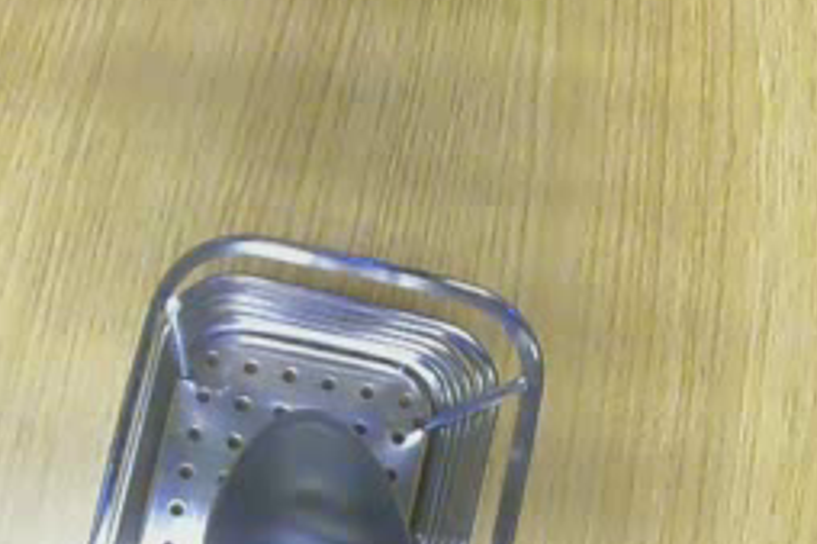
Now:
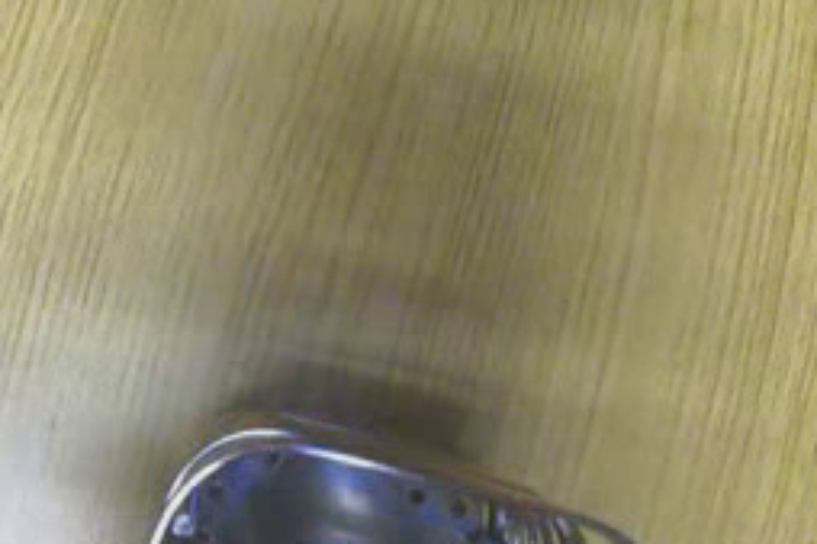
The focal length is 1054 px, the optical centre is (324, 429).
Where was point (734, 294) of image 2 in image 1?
[622, 230]
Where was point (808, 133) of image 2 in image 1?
[670, 102]
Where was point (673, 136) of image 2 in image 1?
[556, 112]
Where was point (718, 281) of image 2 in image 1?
[607, 221]
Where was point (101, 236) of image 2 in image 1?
[105, 210]
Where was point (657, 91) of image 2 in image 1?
[539, 79]
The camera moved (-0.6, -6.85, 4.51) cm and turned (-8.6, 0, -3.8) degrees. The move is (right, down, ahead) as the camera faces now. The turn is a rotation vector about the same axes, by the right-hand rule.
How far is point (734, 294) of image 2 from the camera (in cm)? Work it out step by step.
In image 1: (622, 230)
Lens distortion: too large to triangulate
Estimated depth ≈ 24.3 cm
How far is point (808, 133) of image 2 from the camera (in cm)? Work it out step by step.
In image 1: (670, 102)
Lens distortion: too large to triangulate
Estimated depth ≈ 24.1 cm
